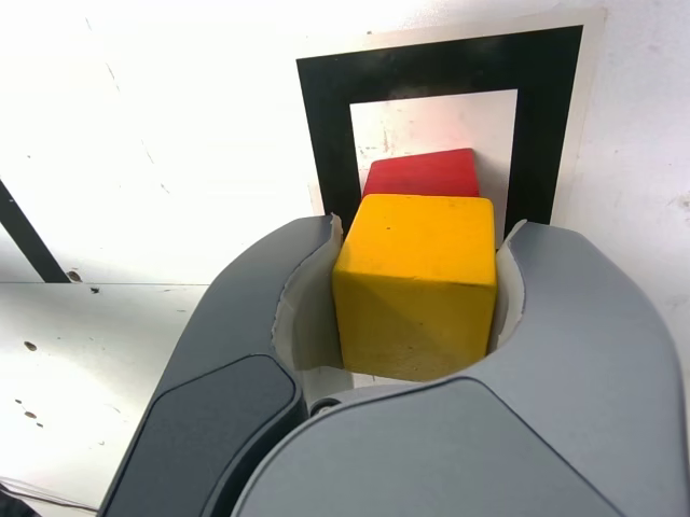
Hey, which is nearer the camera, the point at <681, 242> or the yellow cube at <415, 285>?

The yellow cube at <415, 285>

